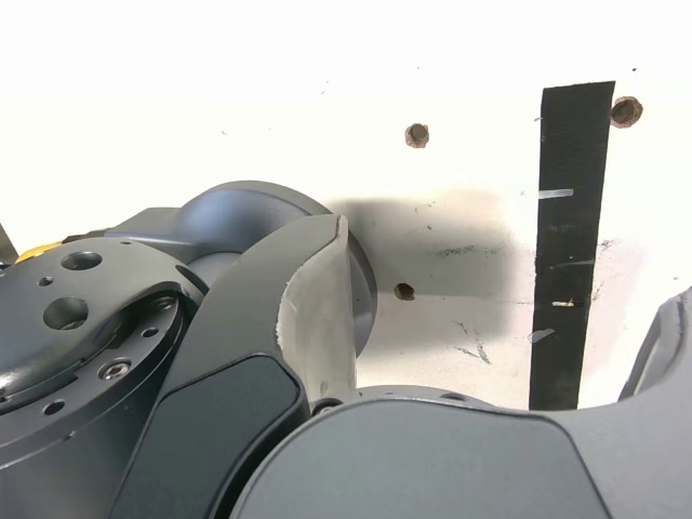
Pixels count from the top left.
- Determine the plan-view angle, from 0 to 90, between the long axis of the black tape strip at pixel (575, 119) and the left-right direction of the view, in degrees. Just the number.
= 80
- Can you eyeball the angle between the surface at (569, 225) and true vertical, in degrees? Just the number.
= 89
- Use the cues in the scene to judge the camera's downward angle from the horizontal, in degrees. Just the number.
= 57
